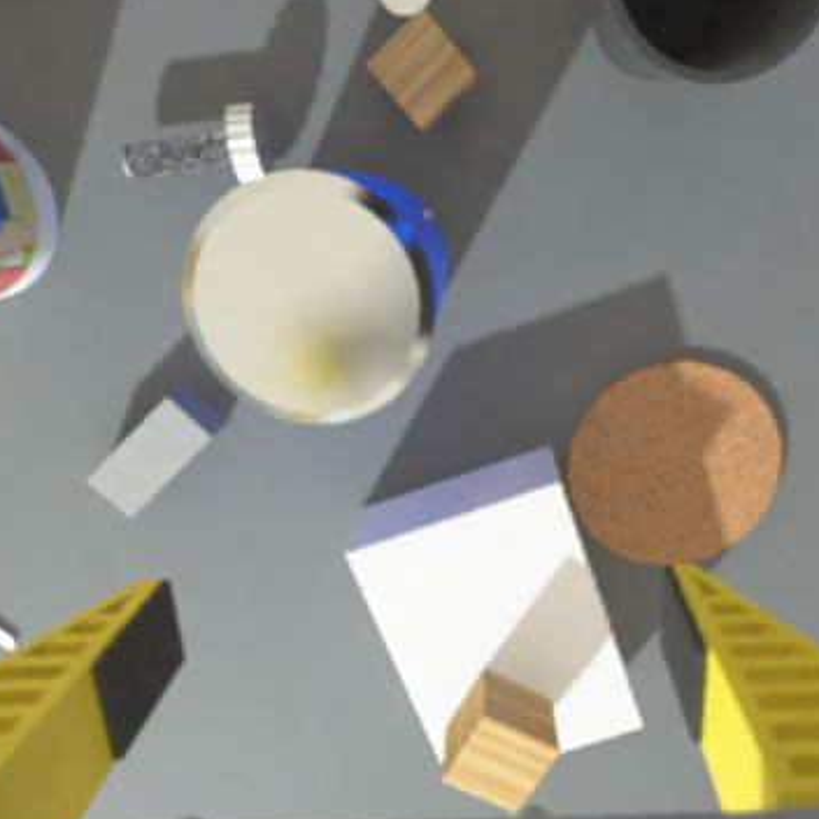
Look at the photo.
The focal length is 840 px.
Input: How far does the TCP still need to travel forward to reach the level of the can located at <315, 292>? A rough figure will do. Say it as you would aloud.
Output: nine centimetres
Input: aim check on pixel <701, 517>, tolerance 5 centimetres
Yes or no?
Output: no
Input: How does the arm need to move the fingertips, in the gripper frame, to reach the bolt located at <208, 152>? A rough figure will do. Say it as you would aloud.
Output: nine centimetres left / eight centimetres up / twenty centimetres forward
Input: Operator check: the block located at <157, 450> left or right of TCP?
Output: left
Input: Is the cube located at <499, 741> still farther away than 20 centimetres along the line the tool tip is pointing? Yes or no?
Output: no
